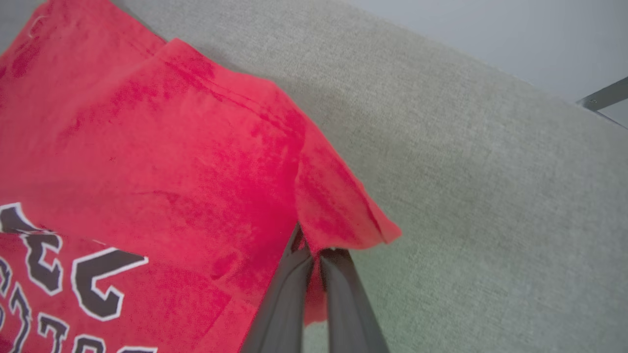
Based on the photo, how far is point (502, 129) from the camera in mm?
174

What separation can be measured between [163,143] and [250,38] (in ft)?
0.351

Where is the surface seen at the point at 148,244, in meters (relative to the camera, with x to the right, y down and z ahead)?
(-0.110, 0.045, 0.158)

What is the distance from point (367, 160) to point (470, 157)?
2.91 inches

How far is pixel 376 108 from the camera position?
180 mm

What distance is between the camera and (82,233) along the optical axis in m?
0.162

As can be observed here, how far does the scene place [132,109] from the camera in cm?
17.8

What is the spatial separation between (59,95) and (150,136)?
3.43 inches

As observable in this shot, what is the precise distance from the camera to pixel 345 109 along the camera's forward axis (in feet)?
0.590

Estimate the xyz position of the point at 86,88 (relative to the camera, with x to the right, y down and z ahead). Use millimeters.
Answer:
(-178, -69, 181)

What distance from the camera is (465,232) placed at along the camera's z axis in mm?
163

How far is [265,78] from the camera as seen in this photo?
186 mm

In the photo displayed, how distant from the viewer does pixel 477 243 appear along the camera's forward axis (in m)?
0.162

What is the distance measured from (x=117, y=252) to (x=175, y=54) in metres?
0.150
